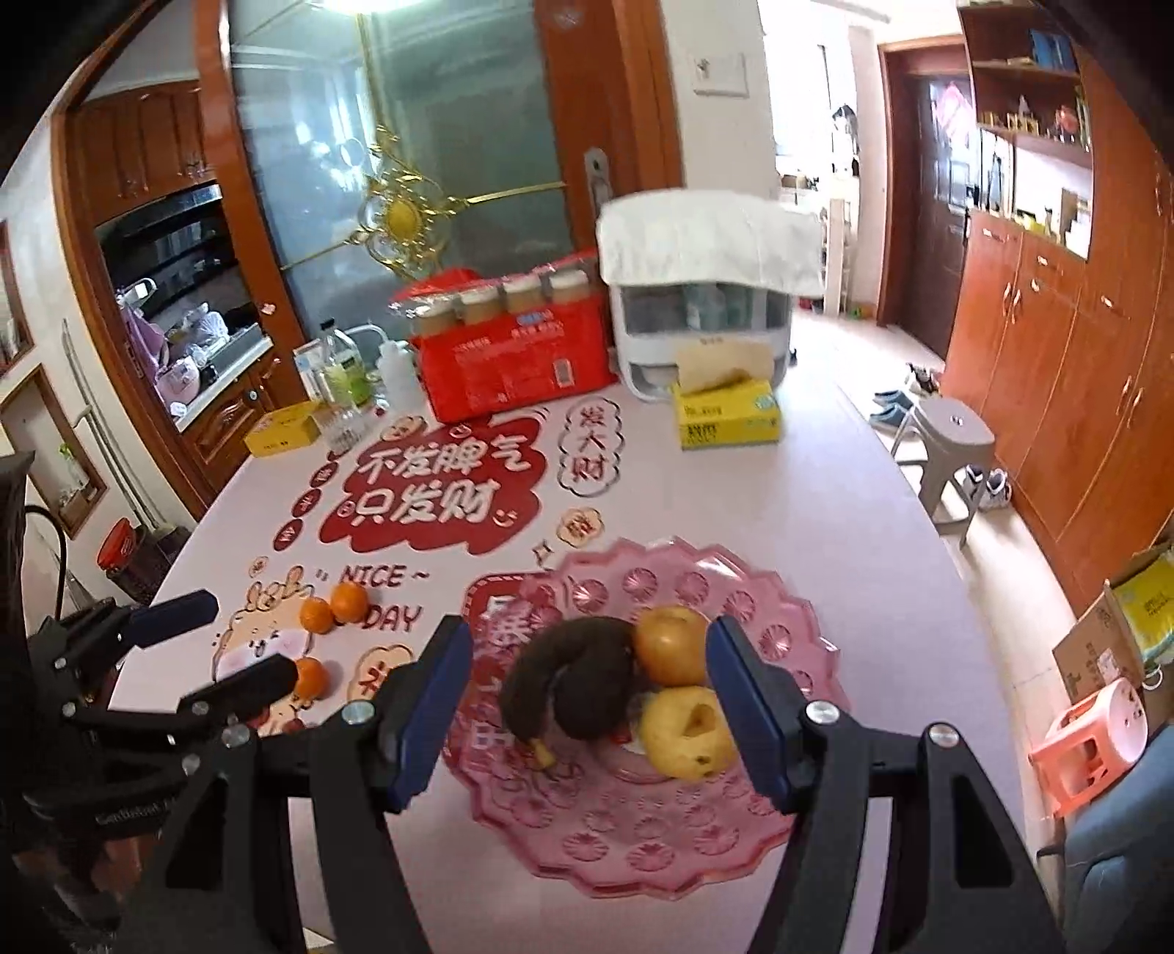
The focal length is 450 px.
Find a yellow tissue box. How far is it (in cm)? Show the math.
Position in the image: (743, 412)
Edge pixels: (725, 386), (730, 445)
Size in the image = sqrt((730 - 725)**2 + (445 - 386)**2) = 59 px
Actual size ~ 7.5 cm
Depth = focal length * actual size / size in the image = 450 * 7.5 / 59 = 57.2 cm
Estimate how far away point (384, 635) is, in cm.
41.7
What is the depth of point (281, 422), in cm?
73.9
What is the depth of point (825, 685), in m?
0.26
